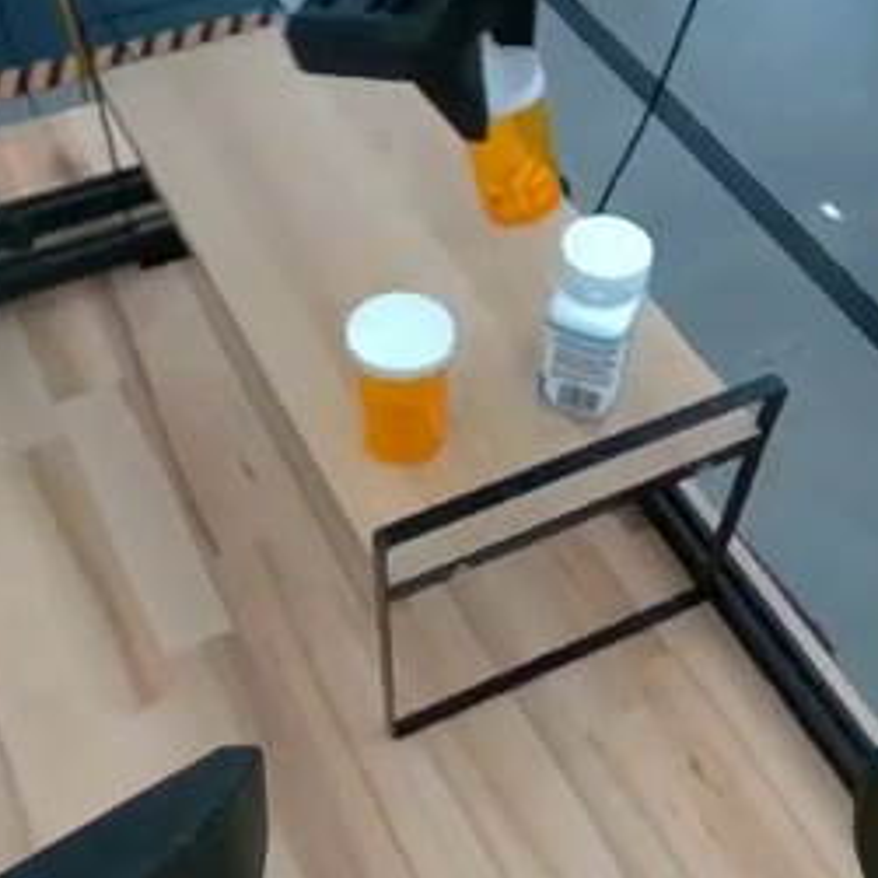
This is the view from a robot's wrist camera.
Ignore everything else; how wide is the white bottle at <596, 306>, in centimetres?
Around 3.6 cm across.
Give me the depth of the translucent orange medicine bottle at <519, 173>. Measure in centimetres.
Roughly 51.6 cm from the viewpoint.
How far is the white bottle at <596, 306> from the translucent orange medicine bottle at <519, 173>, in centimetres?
Close to 8.2 cm.
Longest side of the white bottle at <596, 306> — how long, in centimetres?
Maybe 8.9 cm.
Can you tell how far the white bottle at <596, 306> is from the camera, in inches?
Roughly 19.1 in from the viewpoint.
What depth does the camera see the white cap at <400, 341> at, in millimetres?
472 mm from the camera.
